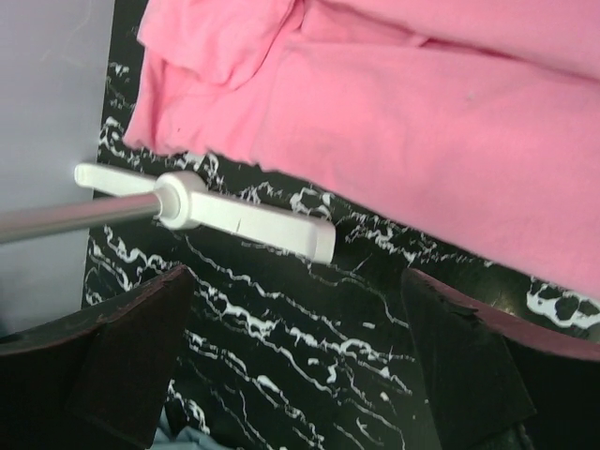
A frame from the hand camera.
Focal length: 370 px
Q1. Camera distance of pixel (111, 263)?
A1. 49.0 cm.

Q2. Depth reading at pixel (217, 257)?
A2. 38.0 cm.

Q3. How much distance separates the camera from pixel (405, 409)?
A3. 28.6 cm.

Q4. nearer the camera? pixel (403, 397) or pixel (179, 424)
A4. Pixel (403, 397).

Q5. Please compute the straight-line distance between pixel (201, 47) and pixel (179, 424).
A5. 42.7 cm.

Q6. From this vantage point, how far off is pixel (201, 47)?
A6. 32.9 cm.

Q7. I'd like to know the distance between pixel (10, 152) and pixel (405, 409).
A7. 47.8 cm.

